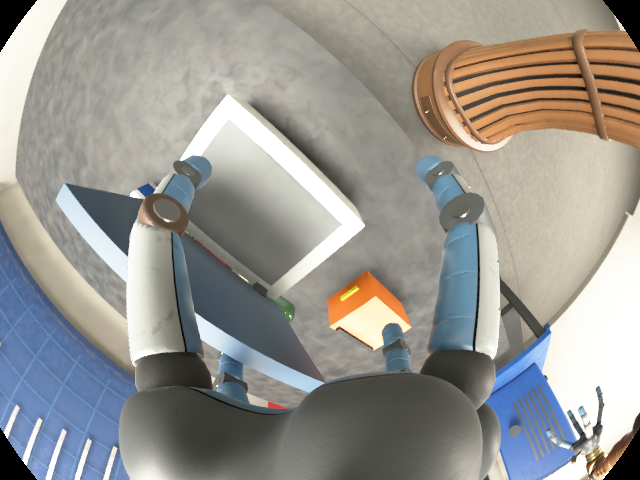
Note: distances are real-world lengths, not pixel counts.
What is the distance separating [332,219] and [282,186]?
0.081m

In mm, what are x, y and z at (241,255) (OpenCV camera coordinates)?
(-121, 24, 330)

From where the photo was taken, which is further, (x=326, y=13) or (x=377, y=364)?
(x=326, y=13)

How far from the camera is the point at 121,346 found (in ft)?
3.799

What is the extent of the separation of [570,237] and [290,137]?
3216mm

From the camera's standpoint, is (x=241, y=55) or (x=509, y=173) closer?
(x=241, y=55)

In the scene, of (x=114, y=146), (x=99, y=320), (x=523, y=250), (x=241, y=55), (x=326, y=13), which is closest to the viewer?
(x=241, y=55)

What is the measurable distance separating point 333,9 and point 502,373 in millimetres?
2487

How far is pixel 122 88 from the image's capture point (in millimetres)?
245

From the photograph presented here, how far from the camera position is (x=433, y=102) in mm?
806

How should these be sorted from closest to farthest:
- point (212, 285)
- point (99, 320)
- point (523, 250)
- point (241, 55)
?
point (212, 285)
point (241, 55)
point (99, 320)
point (523, 250)

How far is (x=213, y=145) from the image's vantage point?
252 mm

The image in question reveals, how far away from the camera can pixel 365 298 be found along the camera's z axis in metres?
0.393

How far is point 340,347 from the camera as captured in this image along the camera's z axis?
570 mm

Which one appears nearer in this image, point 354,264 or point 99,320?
point 354,264

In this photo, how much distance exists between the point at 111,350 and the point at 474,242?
215.9 centimetres

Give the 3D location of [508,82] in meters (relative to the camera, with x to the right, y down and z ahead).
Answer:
(0.740, -0.618, 0.492)

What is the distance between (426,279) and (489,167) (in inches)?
49.88

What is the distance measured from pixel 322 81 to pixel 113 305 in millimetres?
884

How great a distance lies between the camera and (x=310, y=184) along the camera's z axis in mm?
285

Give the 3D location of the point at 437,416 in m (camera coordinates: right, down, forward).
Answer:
(0.017, 0.025, 0.022)

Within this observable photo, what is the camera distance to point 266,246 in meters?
0.323

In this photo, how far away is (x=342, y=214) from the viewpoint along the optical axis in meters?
0.305
